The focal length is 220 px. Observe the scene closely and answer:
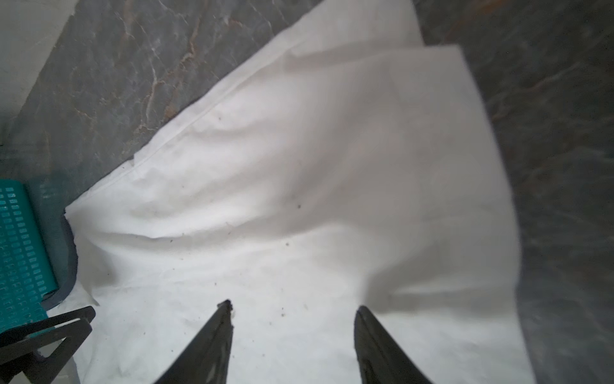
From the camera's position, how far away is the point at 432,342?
0.103 metres

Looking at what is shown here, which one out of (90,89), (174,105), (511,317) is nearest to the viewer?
(511,317)

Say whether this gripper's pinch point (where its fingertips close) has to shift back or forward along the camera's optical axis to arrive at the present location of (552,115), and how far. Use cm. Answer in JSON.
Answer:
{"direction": "back", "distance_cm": 2.2}

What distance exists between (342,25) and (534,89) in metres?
0.076

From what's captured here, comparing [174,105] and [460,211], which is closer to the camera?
[460,211]

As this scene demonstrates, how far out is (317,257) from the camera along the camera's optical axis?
0.125 metres

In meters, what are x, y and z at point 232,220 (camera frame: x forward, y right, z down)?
(0.150, -0.045, 0.019)

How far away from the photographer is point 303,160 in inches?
4.68

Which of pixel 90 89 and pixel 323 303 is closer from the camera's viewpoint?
pixel 323 303

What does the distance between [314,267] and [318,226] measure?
0.078 feet

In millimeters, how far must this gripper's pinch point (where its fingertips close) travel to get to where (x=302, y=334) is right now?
54

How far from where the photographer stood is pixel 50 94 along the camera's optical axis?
275 millimetres

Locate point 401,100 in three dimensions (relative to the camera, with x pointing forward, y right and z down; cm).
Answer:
(9.3, 4.5, -3.7)

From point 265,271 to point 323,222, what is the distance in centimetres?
5.5

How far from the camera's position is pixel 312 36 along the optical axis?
10.7cm

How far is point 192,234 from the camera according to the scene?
0.173m

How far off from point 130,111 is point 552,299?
29.1 cm

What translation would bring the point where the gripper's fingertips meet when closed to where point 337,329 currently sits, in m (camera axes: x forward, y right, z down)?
(0.030, 0.022, 0.024)

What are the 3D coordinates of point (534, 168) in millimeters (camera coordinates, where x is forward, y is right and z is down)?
(77, 85, -8)

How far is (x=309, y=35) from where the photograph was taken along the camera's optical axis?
0.352 feet

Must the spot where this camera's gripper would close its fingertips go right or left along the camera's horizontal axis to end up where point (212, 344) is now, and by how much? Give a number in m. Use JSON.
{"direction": "left", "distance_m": 0.029}

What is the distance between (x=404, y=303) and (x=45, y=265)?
60.3 cm

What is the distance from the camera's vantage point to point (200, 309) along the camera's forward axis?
0.603 feet

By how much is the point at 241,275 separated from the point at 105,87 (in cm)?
21.7

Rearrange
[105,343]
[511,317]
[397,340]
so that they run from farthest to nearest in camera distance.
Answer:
1. [105,343]
2. [397,340]
3. [511,317]

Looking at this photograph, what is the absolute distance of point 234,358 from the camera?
0.175 meters

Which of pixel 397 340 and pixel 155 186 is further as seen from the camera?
pixel 155 186
